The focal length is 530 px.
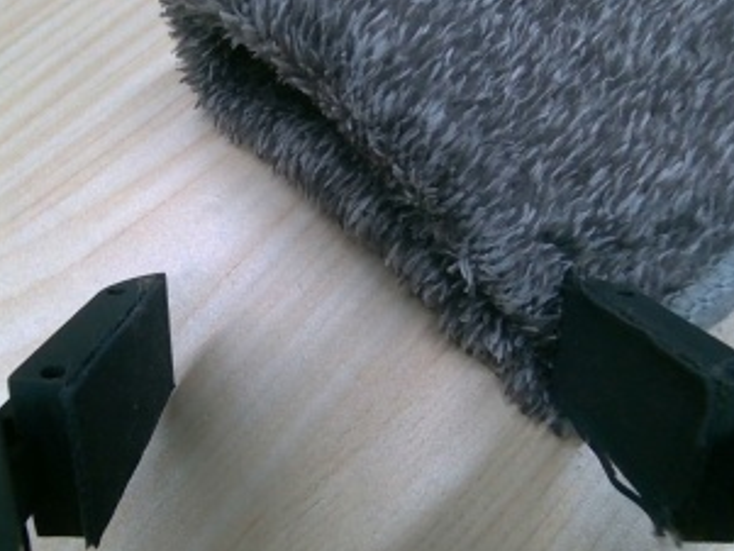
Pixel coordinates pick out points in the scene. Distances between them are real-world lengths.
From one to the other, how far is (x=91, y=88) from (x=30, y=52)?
0.024 meters

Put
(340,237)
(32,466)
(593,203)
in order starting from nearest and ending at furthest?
(32,466), (593,203), (340,237)

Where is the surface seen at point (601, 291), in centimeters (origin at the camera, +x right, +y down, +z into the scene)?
(3.5, 0.2, 8.4)

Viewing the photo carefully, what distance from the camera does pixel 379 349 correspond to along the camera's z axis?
0.109 m

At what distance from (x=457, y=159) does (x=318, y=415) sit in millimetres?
55

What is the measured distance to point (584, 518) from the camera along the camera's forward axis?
3.91 inches

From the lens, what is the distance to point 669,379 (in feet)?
0.229

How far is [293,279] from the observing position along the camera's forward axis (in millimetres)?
115

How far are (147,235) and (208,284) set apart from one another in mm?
19

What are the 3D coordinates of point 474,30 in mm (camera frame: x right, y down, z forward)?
(19, -45, 99)

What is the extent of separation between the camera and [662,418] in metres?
0.071

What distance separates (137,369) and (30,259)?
0.059 m

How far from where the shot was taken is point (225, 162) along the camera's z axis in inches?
4.94

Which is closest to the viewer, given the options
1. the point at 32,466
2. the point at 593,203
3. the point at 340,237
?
the point at 32,466

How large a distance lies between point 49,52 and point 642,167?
14.9cm

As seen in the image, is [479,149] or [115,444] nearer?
[115,444]

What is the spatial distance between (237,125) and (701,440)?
103 mm

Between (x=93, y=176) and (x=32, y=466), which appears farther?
(x=93, y=176)

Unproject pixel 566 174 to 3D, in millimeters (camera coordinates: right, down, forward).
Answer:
(38, -19, 106)

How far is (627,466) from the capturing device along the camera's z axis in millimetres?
77

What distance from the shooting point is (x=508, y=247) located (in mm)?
90

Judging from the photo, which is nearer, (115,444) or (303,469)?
(115,444)

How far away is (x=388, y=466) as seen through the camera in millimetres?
101
